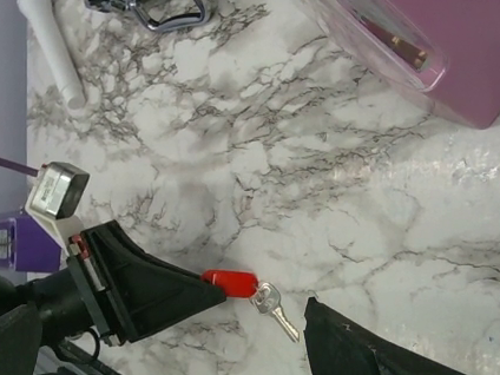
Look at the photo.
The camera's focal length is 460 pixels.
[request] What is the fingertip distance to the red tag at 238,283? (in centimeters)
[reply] 24.5 centimeters.
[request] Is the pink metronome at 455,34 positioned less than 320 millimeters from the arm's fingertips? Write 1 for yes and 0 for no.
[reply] 1
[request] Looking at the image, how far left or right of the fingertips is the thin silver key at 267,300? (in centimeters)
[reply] 7.0 centimeters right.
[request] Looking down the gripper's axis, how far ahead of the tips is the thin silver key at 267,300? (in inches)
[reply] 5.3 inches.
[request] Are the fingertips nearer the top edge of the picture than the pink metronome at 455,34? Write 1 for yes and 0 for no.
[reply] 0.
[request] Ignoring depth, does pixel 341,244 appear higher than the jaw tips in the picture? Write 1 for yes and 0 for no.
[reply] 1.
